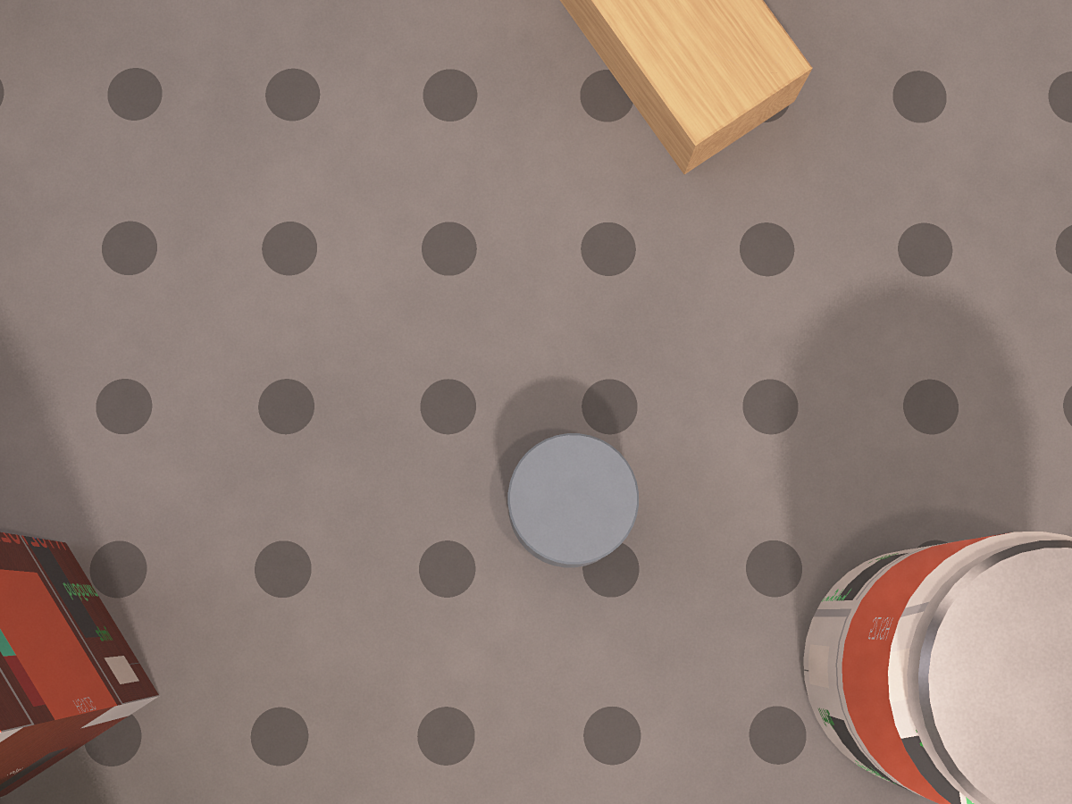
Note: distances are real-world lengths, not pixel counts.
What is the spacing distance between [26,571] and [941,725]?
261 millimetres

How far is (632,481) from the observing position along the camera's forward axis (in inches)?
19.27

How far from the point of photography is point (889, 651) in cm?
39.9

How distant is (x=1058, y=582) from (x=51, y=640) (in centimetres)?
27.0

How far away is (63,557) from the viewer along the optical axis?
19.88 inches

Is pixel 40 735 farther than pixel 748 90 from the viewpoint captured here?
No

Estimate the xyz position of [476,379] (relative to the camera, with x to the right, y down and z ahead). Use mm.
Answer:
(-20, -8, 530)

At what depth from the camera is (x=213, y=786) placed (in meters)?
0.511

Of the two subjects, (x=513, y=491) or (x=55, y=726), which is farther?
(x=513, y=491)

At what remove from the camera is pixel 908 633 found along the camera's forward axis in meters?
0.396

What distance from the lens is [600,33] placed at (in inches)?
20.75

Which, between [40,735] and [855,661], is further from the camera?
[855,661]

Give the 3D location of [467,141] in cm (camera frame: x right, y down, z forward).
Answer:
(-2.4, -9.1, 54.2)

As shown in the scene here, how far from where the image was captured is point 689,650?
0.519m

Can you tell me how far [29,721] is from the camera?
378 mm

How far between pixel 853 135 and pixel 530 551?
185mm

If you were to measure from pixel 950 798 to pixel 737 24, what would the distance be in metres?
0.257
